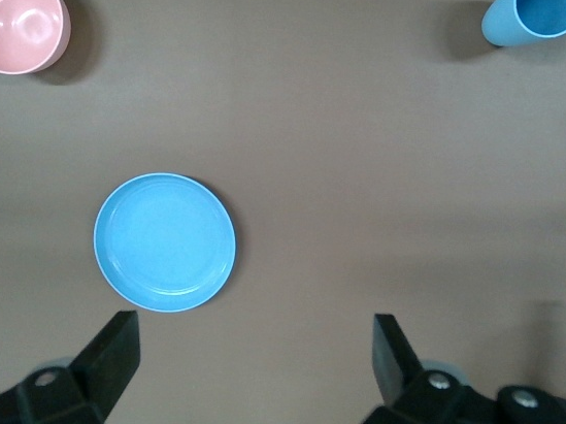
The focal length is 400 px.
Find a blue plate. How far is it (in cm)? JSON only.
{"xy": [163, 233], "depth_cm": 56.6}
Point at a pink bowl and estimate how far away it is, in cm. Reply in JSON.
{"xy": [11, 15], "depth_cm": 52.4}
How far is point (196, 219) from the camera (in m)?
0.561
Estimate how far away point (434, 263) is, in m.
0.562
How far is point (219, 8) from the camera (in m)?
0.529
